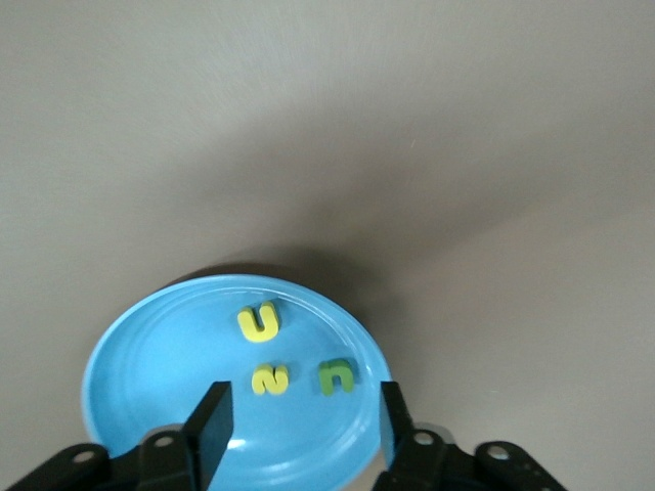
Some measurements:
From where this photo was taken, how far away is pixel [426, 407]? Answer in mm. Answer: 306 mm
Estimate the true distance between pixel [584, 397] and the blue plate located at [154, 348]. Answer in mm. Answer: 329 mm
Could you estimate how far pixel [453, 470] is from the camera? Answer in mm. Answer: 106 mm
Kindly provide the distance between pixel [484, 353] and pixel [426, 407]. Answer in mm. Answer: 62 mm
distance from pixel [453, 470] to pixel [403, 302]? Answer in mm. Answer: 168 mm
Compared with pixel [584, 397], is the blue plate located at [154, 348] farther from the camera? Yes or no? Answer: No
Where along the depth axis is pixel [484, 353], counting from the camera? Answer in mm. Answer: 292 mm
